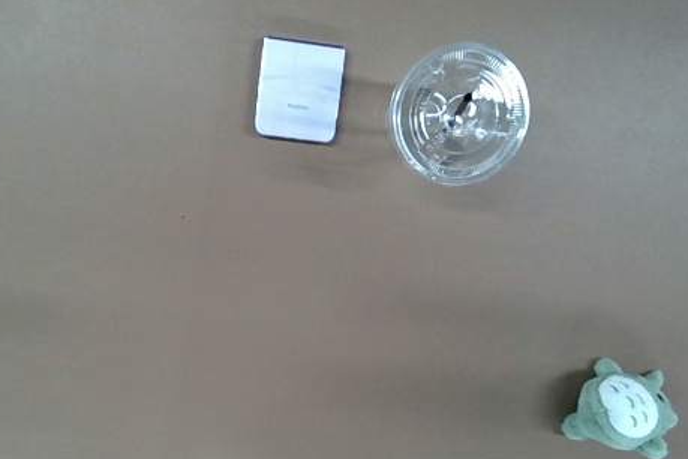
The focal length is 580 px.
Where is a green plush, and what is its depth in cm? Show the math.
Location: (625, 411)
Edges: (580, 395), (676, 420)
Size in the image = √((676 - 580)² + (420 - 395)²) = 99 px
Actual size ≈ 10.3 cm
Depth = focal length · actual size / size in the image = 580 · 10.3 / 99 = 60.3 cm
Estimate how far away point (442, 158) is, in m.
0.420
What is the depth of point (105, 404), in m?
0.619
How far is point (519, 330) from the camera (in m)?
0.606
